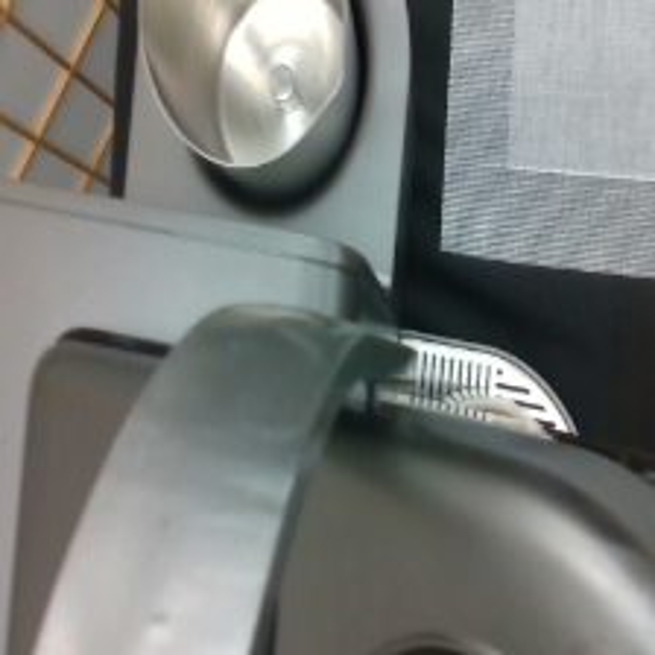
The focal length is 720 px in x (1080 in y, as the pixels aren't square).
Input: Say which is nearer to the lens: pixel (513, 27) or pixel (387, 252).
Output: In this photo, of pixel (513, 27) and pixel (387, 252), the one closer to the camera is pixel (387, 252).
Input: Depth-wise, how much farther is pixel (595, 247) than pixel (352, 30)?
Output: With pixel (352, 30) set to zero depth, pixel (595, 247) sits at 12.2 cm.
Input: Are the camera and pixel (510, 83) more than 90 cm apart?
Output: no
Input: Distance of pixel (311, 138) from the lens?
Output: The estimated depth of pixel (311, 138) from the camera is 31.9 cm.
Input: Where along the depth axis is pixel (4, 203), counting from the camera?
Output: The camera is separated from pixel (4, 203) by 23.3 cm.
